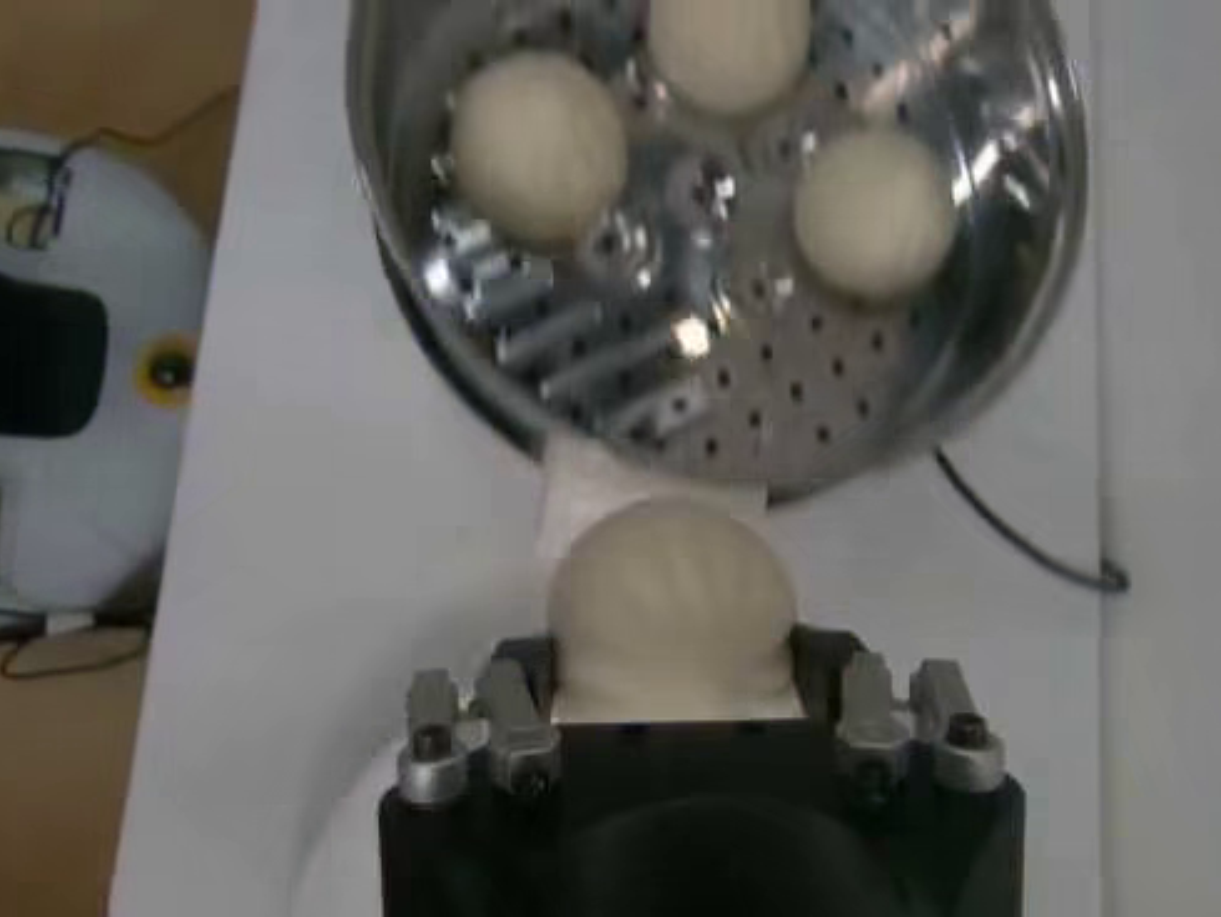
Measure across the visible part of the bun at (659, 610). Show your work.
True size ≈ 7.0 cm
Endpoints: (551, 614), (795, 607)
Size in pixels = √((795 − 551)² + (614 − 607)²) = 244 px
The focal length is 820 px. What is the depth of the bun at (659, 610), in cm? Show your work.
Depth = focal length × true size / size in pixels = 820 × 7.0 / 244 = 23.5 cm
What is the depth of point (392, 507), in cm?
48.5
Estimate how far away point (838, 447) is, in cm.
38.2
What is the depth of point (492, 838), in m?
0.137
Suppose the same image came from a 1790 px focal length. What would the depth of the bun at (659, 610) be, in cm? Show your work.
Depth = focal length × true size / size in pixels = 1790 × 7.0 / 244 = 51.4 cm
